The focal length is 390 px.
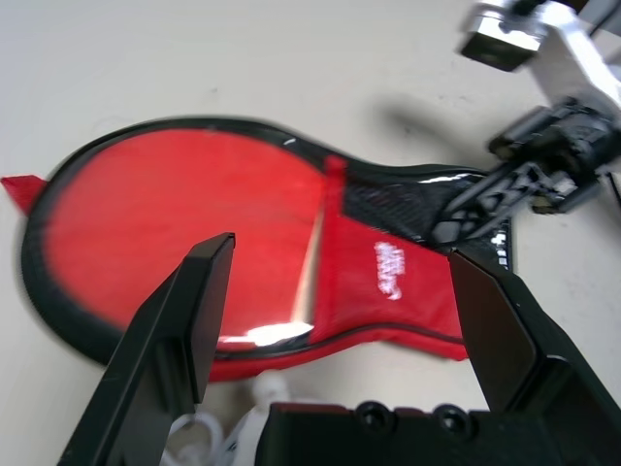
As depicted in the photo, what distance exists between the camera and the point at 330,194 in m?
0.266

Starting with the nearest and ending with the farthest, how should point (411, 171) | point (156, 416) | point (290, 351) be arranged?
point (156, 416), point (290, 351), point (411, 171)

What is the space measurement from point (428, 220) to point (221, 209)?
140 mm

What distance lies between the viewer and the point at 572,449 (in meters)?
0.074

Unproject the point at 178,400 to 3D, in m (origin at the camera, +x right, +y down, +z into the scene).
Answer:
(-0.030, 0.037, 0.085)

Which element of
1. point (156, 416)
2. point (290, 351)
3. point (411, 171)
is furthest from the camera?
point (411, 171)

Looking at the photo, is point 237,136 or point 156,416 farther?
point 237,136

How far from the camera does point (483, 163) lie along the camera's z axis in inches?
13.14

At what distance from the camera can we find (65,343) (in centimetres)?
19.7

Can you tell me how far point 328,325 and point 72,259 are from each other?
0.488 feet

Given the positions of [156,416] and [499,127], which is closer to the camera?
[156,416]

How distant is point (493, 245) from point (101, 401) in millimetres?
268

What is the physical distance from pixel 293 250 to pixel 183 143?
11.2 centimetres

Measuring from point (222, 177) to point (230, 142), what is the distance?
3.2 centimetres

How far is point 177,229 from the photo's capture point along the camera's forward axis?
0.233 meters

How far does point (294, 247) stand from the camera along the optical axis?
0.239 m

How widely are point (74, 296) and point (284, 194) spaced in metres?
0.136

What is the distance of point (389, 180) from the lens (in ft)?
0.911

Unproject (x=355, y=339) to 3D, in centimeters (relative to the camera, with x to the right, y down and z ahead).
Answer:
(2.5, 5.9, 21.6)

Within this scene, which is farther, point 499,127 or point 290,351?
point 499,127

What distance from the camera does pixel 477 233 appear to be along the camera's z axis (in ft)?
0.850

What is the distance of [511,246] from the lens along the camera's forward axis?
11.19 inches

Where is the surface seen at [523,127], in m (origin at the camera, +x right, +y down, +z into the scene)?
(0.133, -0.067, 0.239)
